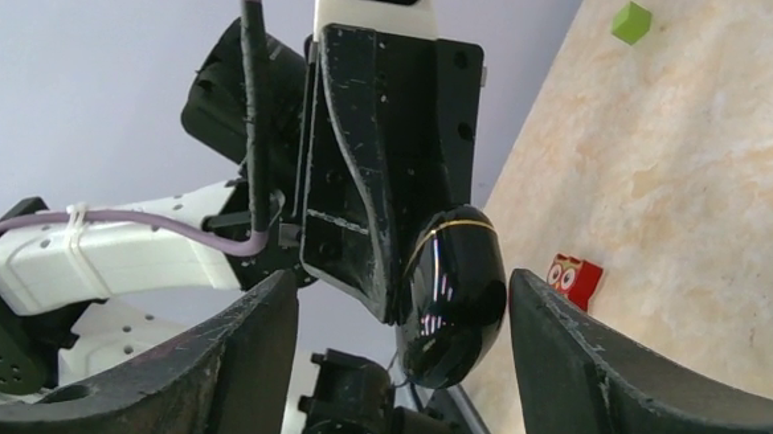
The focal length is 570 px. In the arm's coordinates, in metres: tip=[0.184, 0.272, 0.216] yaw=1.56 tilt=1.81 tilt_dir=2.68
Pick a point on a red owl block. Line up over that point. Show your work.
Red owl block: at (573, 274)
Where the gripper would land: (427, 292)
Offset right in the image ≈ -0.058 m (measured in the arm's xy plane; from this camera angle, the point appears right of the landing spot)
Offset up in the image ≈ 0.264 m
Image right, in the arm's axes = (cos(yaw), sin(yaw)) = (cos(1.56), sin(1.56)) = (0.011, 1.000)
Image up, in the arm's axes = (-sin(yaw), cos(yaw)) = (-1.000, 0.011)
Move = offset right × image right + offset up × image up = -0.058 × (0.011, 1.000) + 0.264 × (-1.000, 0.011) = (-0.265, -0.055) m
New position = tip + move = (0.184, 0.272) + (-0.265, -0.055) = (-0.081, 0.217) m
Length of the move = √((-0.265)² + (-0.055)²) = 0.271 m
Lined up before the move (within 0.02 m)? 0.271 ≥ 0.02, so no
